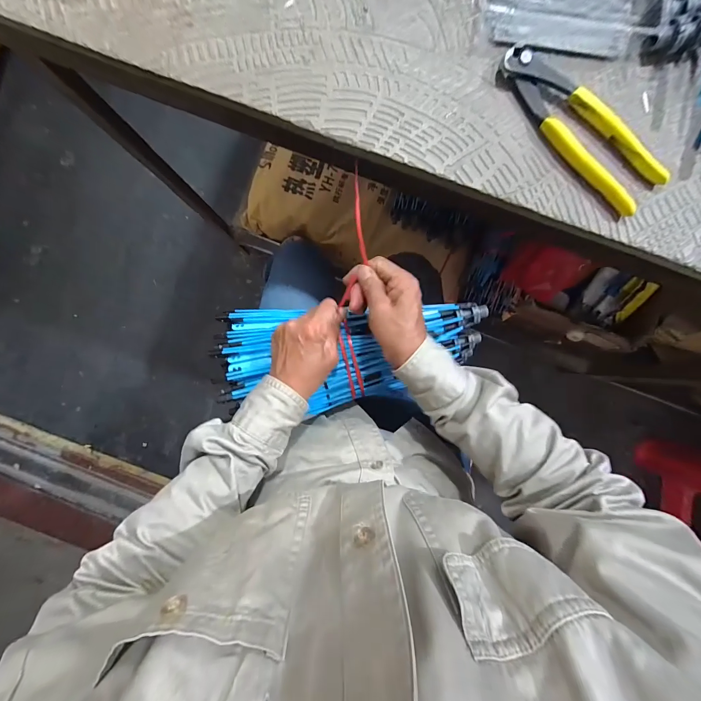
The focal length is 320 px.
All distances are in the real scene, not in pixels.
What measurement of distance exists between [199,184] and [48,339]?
70.5 centimetres

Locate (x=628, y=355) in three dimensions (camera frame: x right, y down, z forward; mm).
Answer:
(873, 15, 1020)

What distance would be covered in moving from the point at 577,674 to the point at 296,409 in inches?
9.90

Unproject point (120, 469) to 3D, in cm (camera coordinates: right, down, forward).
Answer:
(-72.1, 37.3, 101.9)

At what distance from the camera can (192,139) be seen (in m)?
1.068

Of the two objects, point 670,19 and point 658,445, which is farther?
point 658,445

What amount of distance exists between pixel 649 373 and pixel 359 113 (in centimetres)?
120.8

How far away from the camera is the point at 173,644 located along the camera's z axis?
15.2cm

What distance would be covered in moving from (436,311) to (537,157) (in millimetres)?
165

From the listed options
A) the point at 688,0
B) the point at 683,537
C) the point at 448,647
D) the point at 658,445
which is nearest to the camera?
the point at 448,647

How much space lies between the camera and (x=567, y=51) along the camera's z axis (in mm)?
277

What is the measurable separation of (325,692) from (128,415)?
1126 millimetres

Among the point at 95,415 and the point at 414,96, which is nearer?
the point at 414,96

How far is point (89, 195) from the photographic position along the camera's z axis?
105.2cm

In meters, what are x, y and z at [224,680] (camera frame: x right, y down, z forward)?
(-0.056, 0.147, 0.144)

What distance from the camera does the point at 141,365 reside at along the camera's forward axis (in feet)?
3.411

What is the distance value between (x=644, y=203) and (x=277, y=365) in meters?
0.359

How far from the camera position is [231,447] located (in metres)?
0.291

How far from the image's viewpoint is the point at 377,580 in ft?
0.564

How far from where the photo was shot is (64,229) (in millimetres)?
1059

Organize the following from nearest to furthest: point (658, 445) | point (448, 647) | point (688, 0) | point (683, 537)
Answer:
point (448, 647) → point (683, 537) → point (688, 0) → point (658, 445)

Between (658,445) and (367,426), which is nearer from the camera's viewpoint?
(367,426)

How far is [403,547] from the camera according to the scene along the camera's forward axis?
0.673ft
